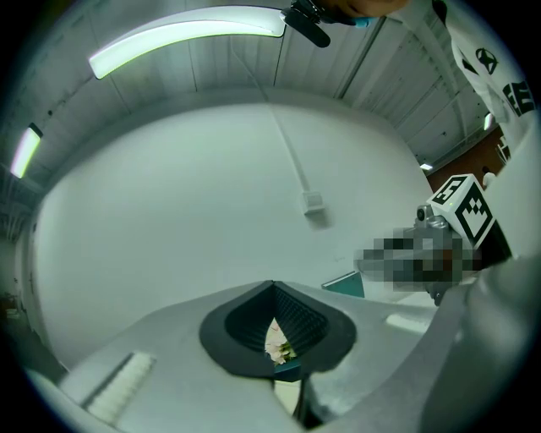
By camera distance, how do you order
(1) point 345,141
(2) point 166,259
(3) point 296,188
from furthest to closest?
(1) point 345,141
(3) point 296,188
(2) point 166,259

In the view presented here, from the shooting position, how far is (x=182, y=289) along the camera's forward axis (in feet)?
1.213

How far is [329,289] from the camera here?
1.291ft

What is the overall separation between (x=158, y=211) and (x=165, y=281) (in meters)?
0.285

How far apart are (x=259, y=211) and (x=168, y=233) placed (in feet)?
1.227

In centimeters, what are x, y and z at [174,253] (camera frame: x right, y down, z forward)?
(-36.3, 13.0, 40.1)

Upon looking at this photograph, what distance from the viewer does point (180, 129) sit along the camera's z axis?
57.0cm

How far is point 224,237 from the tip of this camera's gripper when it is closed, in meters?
0.386

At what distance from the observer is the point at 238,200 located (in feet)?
1.635

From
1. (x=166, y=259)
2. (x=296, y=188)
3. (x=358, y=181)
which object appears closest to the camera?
(x=166, y=259)

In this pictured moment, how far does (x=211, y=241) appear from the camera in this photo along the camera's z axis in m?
0.438

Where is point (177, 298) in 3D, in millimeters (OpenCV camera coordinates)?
(-341, 290, 357)

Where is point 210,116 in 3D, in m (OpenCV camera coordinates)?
(-0.382, -0.644, 0.630)

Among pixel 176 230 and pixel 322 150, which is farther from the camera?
pixel 322 150

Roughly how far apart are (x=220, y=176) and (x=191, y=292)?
47.3 centimetres

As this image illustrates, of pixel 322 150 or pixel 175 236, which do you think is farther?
pixel 322 150

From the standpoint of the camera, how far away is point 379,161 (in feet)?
2.515

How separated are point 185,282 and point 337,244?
0.619 meters

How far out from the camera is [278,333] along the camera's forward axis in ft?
1.001

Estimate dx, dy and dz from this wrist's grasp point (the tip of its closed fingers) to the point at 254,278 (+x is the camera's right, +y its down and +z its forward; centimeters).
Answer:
(-6.8, 15.9, 31.4)

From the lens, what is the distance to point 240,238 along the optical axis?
0.458 metres

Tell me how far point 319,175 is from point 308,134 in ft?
1.026

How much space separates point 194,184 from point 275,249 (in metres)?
0.431

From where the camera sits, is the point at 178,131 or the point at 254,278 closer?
the point at 254,278

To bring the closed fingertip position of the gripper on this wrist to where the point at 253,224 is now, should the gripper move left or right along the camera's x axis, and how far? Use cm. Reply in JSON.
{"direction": "left", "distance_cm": 7.9}

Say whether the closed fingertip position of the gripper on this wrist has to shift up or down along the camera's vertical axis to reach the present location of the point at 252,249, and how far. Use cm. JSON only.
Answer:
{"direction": "down", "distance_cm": 6.1}

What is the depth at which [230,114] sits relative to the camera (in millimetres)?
653
